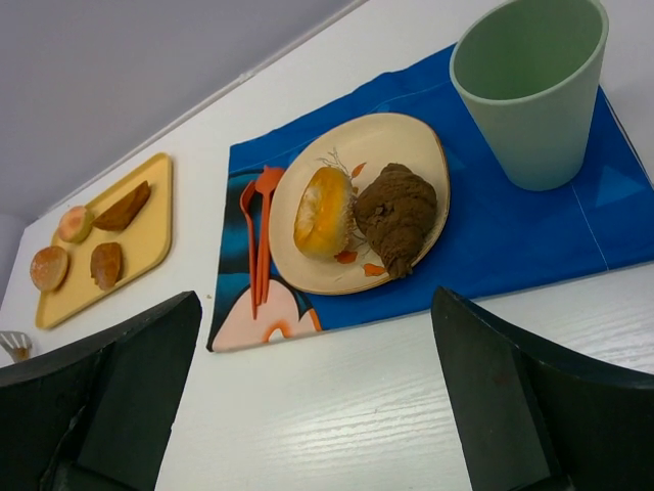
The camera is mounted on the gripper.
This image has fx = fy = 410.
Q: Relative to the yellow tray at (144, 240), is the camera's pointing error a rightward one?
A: yes
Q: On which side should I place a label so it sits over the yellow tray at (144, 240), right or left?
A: left
